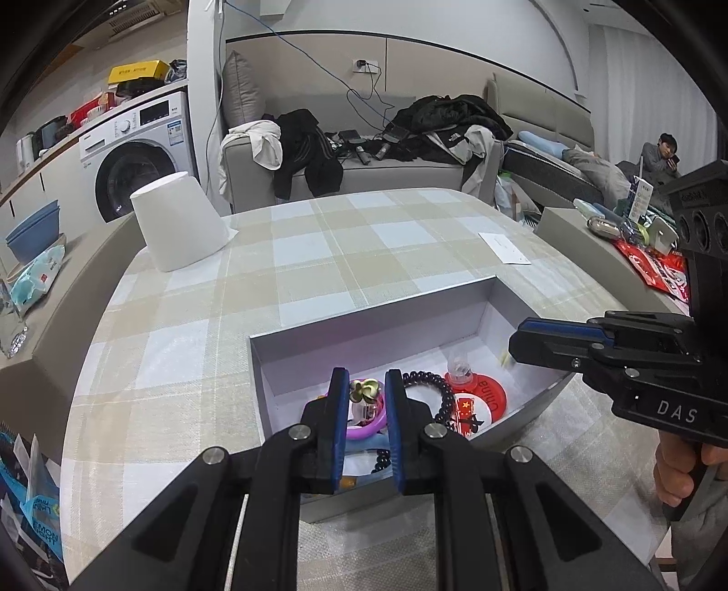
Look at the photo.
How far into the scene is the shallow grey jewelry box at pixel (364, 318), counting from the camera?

17.6 cm.

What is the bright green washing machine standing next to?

The washing machine is white, not green.

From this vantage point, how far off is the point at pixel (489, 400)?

17.3 cm.

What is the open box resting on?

A table with a checked cloth

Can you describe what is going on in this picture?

Black grippers are held over a table, where an open box holds small items such as a dark beaded bracelet and a red round piece. Behind the table are a sofa piled with clothes and a washing machine, and a person sits in the background on the right.

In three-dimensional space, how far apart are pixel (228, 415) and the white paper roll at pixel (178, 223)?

26.6 cm.

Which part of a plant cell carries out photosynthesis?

The chloroplast

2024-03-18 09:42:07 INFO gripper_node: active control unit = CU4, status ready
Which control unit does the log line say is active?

The active control unit is CU4.

